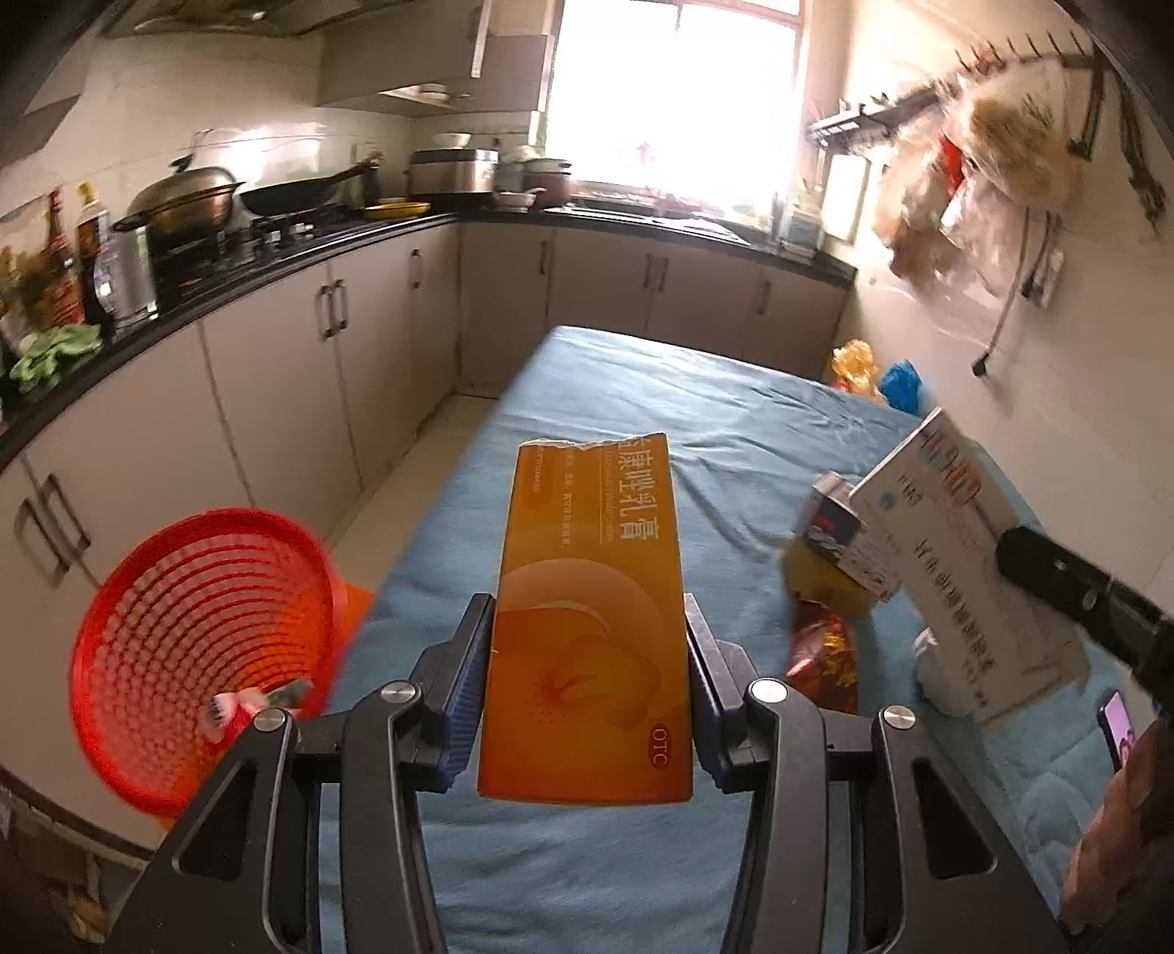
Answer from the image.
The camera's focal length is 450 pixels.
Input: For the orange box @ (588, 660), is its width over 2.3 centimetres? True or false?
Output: True
